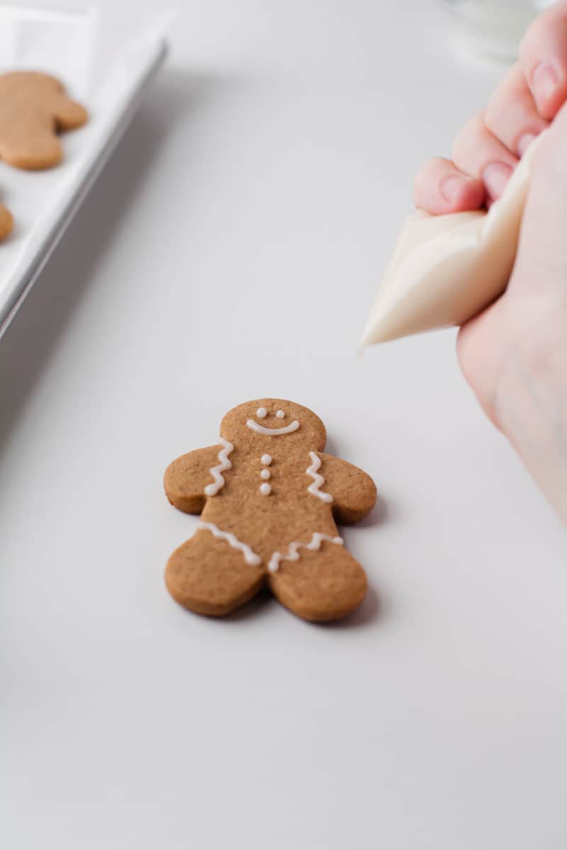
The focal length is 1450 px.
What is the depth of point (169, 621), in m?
0.464
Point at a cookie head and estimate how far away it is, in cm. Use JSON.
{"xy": [273, 425], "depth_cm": 52.3}
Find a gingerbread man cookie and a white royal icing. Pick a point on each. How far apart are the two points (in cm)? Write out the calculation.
Gingerbread man cookie: at (268, 516), depth ≈ 48.6 cm
White royal icing: at (301, 545), depth ≈ 47.6 cm
Difference in the image plane ≈ 1.4 cm
Depth difference = 48.6 − 47.6 = 1.0 cm
Total distance = √(difference in the image plane² + depth difference²) = √(1.4² + 1.0²) = 1.7 cm
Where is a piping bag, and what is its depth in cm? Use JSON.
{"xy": [450, 263], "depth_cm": 48.2}
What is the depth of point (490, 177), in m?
0.517
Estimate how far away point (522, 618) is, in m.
0.475
